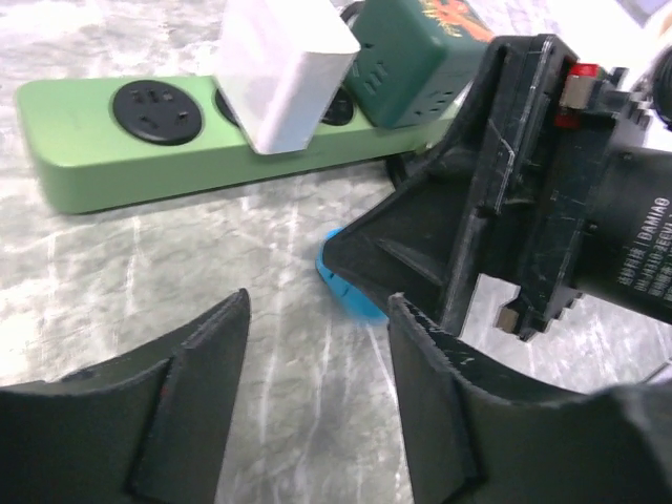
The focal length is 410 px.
[request] Shifting the blue plug @ x=358, y=305 which way, right or left in the camera view, would widen the horizontal gap between it and the green power strip @ x=95, y=167?
[reply] right
[request] Working left-to-right across the frame, which of the green power strip @ x=95, y=167 and the blue plug @ x=358, y=305 gets handled last, the blue plug @ x=358, y=305 or the green power strip @ x=95, y=167?
[reply] the blue plug
